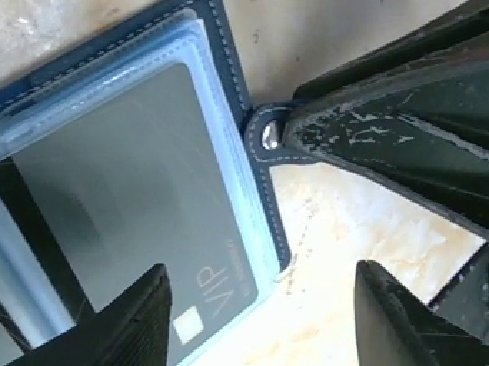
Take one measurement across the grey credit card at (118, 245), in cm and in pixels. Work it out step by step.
Real size ≈ 5.2 cm
Opposite edges: (56, 282), (223, 185)
Size in the image = √((223 − 56)² + (282 − 185)²) = 193 px
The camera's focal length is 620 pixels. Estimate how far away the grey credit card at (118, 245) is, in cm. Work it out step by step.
Depth = focal length × real size ÷ size in the image = 620 × 5.2 ÷ 193 = 16.7 cm
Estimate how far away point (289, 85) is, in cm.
20.1
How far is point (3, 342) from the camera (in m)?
0.145
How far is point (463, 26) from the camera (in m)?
0.175
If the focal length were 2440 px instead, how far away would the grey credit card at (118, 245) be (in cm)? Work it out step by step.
Depth = focal length × real size ÷ size in the image = 2440 × 5.2 ÷ 193 = 65.7 cm
